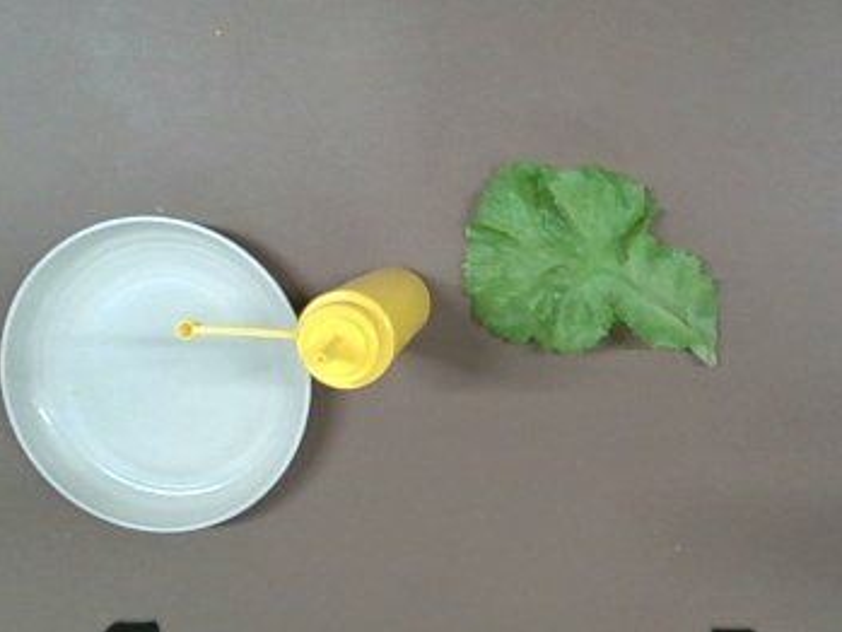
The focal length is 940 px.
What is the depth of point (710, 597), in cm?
59.2
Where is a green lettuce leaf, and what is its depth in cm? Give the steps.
Position in the image: (565, 264)
Opposite edges: (467, 250), (703, 269)
Size in pixels = sqrt((703 - 467)^2 + (269 - 250)^2) = 237 px
True size ≈ 14.2 cm
Depth = focal length * true size / size in pixels = 940 * 14.2 / 237 = 56.3 cm
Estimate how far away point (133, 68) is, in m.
0.575
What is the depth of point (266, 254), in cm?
58.4
